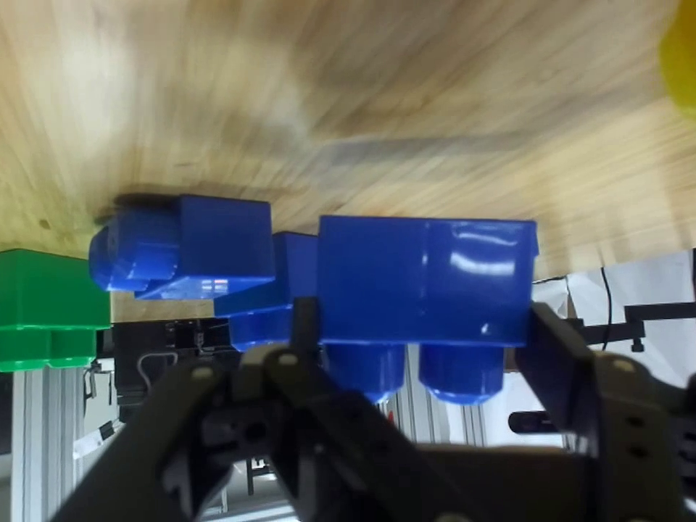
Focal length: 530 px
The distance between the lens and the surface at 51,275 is 26.0cm.
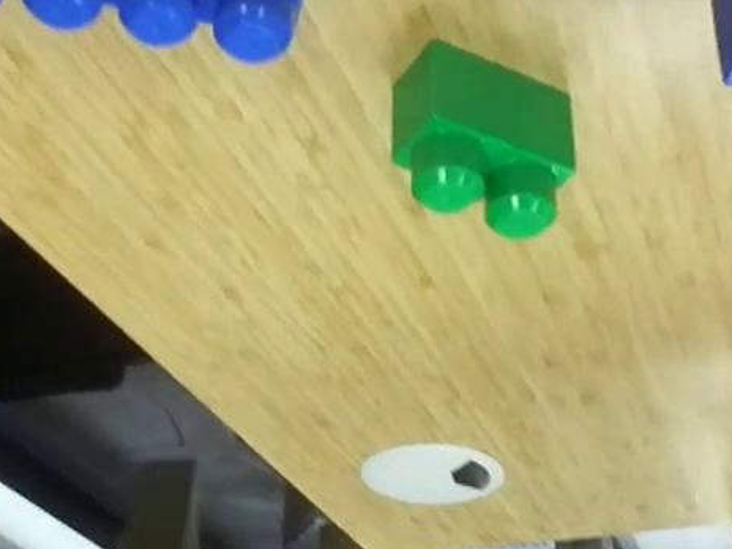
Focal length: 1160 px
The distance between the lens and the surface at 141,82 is 46.8cm.
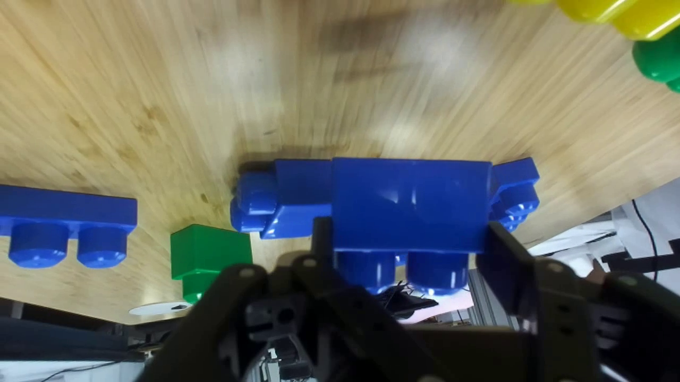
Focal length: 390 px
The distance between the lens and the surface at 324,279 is 11.2cm.
